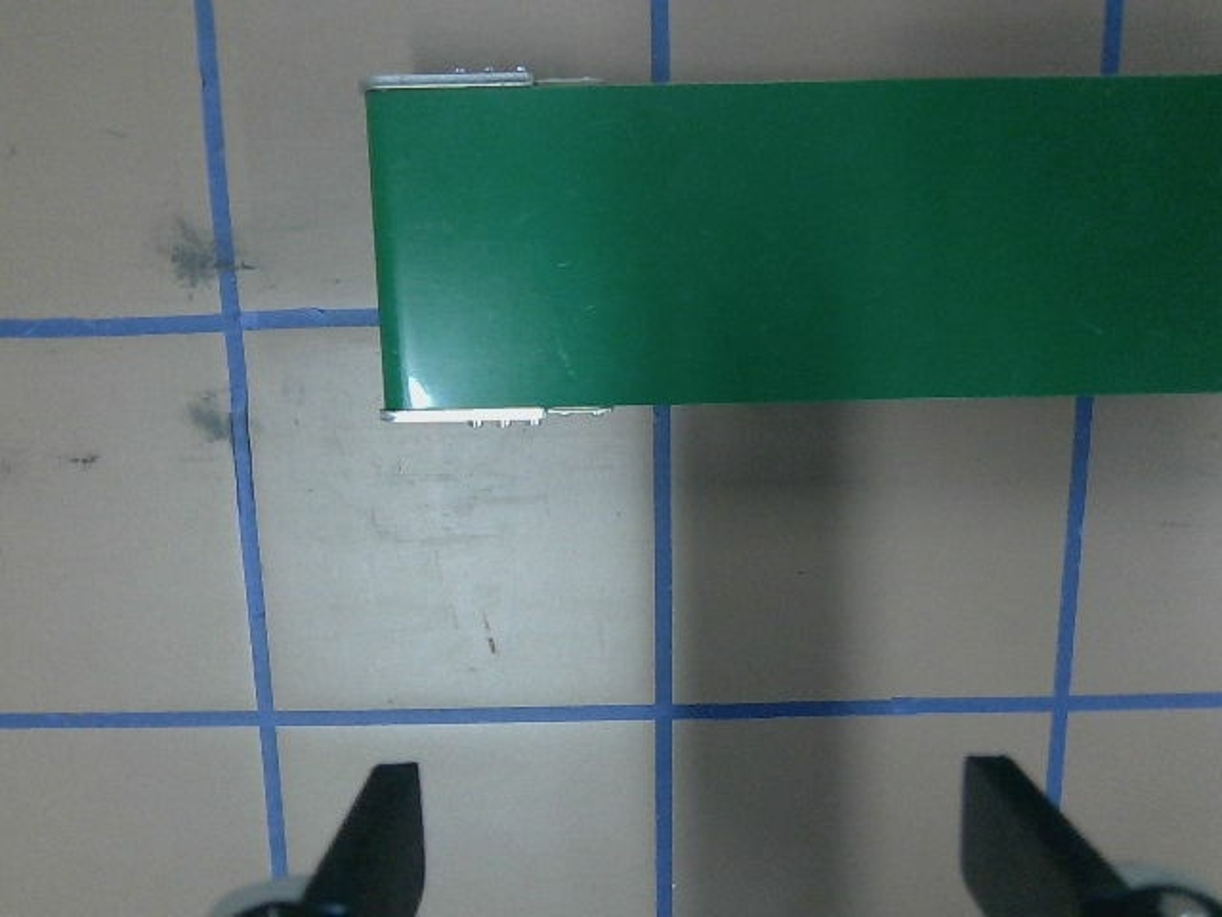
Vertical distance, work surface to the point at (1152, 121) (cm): 6.8
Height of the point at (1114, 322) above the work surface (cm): 7.0
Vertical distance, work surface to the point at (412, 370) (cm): 7.0
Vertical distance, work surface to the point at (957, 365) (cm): 7.2
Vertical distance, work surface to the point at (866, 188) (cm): 6.8
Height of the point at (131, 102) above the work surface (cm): 0.0
